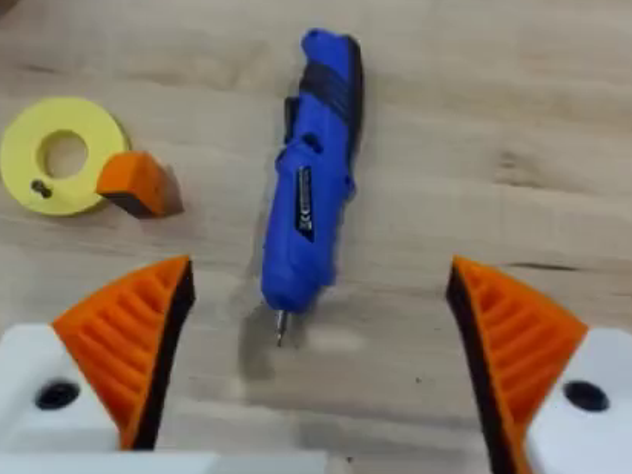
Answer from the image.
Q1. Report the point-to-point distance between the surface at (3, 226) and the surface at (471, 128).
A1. 35.4 centimetres

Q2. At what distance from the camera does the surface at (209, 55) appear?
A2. 43.1 centimetres

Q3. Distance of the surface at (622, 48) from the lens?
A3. 44.6 centimetres

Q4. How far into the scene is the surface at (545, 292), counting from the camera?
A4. 41.2 centimetres

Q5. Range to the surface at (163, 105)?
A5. 42.2 centimetres

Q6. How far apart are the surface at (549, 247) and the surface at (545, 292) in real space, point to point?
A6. 3.3 centimetres

